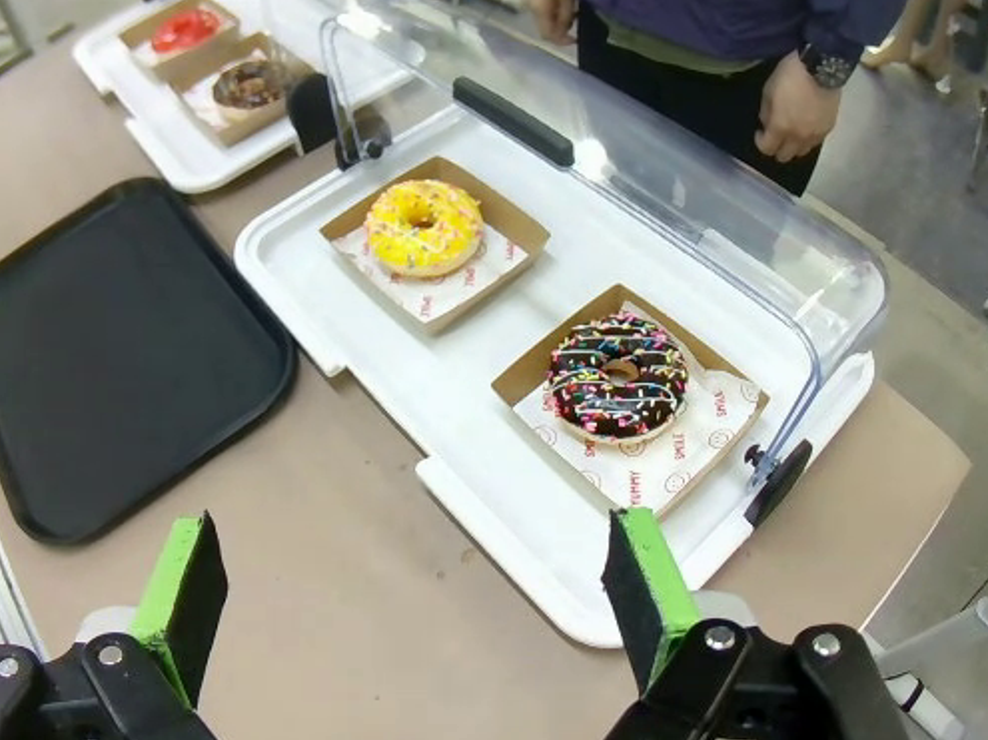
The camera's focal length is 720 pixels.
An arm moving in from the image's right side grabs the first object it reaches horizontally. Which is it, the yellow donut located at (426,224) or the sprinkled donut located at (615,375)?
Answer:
The sprinkled donut.
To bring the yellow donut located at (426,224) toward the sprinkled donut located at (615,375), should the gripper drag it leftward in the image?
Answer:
No.
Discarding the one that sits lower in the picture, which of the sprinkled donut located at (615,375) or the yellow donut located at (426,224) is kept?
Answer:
The yellow donut.
